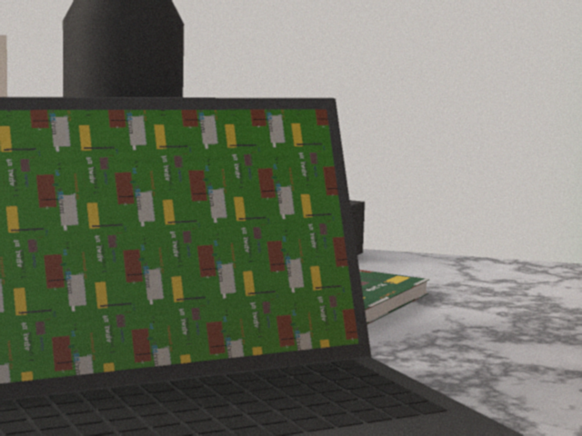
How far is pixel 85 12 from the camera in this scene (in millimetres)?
786

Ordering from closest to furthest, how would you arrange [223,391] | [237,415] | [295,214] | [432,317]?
[237,415]
[223,391]
[295,214]
[432,317]

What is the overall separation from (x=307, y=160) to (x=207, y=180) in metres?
0.077

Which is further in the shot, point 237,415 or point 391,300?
point 391,300

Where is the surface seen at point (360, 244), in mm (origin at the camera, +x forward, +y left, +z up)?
(1189, -74, -28)

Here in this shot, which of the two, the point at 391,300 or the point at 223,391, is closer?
the point at 223,391

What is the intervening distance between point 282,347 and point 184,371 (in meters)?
0.071

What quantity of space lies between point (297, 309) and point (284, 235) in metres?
0.050

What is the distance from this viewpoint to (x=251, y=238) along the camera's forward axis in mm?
745

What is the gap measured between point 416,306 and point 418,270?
0.513 feet

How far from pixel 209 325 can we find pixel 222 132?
0.130 metres

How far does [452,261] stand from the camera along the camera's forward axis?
1170 mm

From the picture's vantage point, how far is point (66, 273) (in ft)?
2.249

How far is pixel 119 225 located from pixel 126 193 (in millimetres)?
21

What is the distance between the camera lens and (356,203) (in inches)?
46.09

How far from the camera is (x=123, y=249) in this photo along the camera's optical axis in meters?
0.704

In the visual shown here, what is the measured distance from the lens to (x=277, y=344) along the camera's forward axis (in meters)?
0.738

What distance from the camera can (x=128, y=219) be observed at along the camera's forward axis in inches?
27.94

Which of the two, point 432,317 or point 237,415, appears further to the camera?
point 432,317

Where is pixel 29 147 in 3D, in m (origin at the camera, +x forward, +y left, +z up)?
(0.691, 0.161, 0.043)

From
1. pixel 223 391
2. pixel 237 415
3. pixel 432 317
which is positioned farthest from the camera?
pixel 432 317

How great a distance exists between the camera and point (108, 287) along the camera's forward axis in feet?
2.281

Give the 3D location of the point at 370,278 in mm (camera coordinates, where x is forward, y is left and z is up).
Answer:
(1008, -71, -54)
